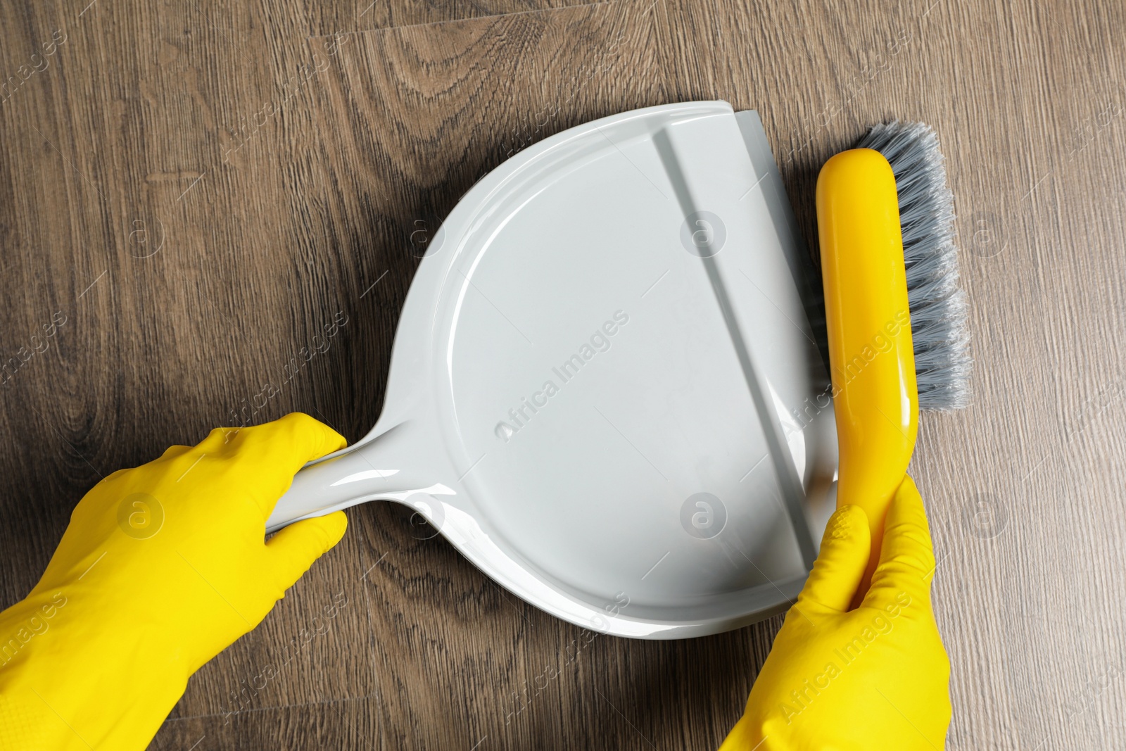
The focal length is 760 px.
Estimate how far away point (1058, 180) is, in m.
0.373
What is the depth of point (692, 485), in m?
0.344
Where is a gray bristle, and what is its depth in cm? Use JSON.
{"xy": [929, 261], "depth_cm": 34.5}
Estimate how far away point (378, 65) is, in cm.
36.3
